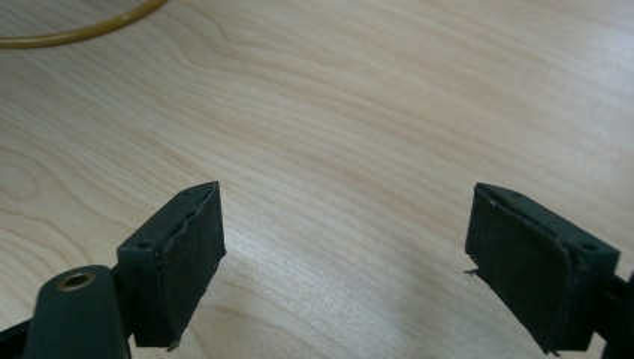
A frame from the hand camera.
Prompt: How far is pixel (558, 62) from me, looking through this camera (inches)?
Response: approx. 7.3 inches

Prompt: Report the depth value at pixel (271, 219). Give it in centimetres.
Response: approx. 12.7 centimetres

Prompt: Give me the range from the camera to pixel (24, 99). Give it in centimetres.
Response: approx. 15.5 centimetres

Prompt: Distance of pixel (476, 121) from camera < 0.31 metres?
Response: yes

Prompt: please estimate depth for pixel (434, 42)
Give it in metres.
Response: approx. 0.190 metres

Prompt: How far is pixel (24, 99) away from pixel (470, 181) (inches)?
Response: approx. 8.3 inches

